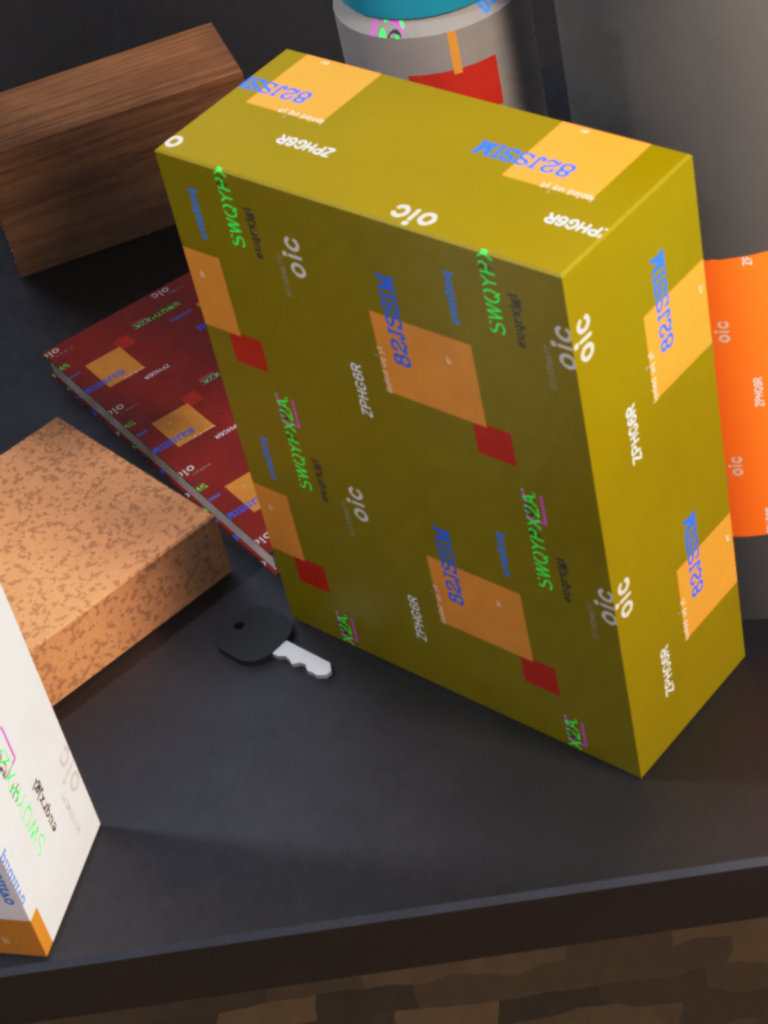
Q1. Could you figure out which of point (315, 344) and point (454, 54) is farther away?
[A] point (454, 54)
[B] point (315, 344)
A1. A

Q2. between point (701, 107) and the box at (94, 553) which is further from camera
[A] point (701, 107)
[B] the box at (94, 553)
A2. B

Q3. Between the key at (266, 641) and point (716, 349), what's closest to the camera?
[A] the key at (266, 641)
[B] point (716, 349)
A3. B

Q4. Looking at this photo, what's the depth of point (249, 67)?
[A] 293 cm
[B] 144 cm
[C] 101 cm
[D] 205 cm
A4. B

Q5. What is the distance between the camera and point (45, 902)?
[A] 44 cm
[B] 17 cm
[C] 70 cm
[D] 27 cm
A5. C

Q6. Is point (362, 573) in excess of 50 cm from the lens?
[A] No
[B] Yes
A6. B

